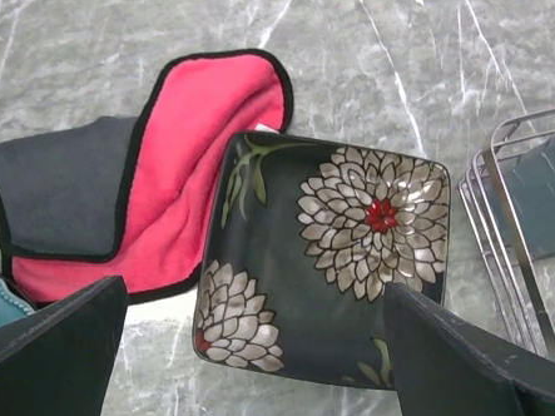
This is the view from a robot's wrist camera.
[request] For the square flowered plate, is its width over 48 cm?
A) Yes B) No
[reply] B)
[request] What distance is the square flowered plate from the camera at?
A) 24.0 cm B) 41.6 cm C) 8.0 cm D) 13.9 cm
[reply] B)
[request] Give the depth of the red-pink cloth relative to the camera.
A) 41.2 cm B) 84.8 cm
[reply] A)
